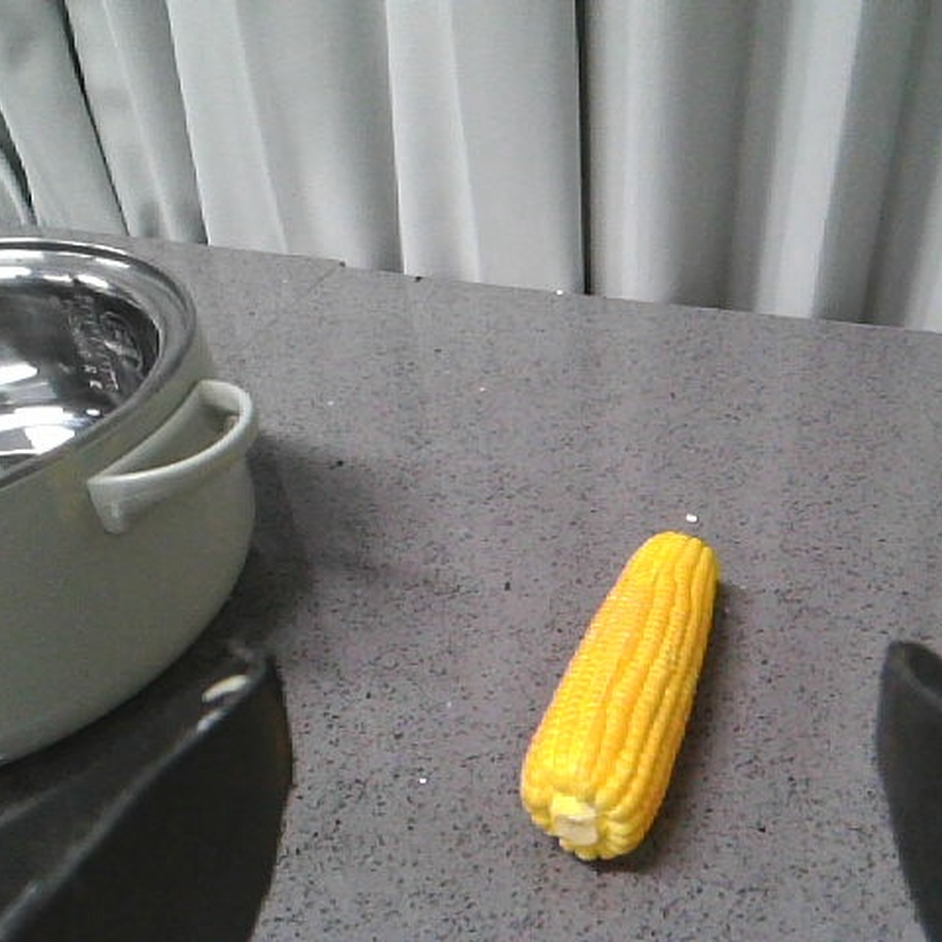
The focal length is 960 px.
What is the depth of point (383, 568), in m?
0.48
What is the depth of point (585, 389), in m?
0.62
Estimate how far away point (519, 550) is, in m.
0.49
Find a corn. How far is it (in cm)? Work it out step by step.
Location: (625, 689)
Edges: (565, 670), (690, 717)
Apparent span = sqrt((690 - 565)^2 + (717 - 670)^2) = 134 px
Actual span: about 5.1 cm
Distance = focal length * actual span / apparent span = 960 * 5.1 / 134 = 36.5 cm
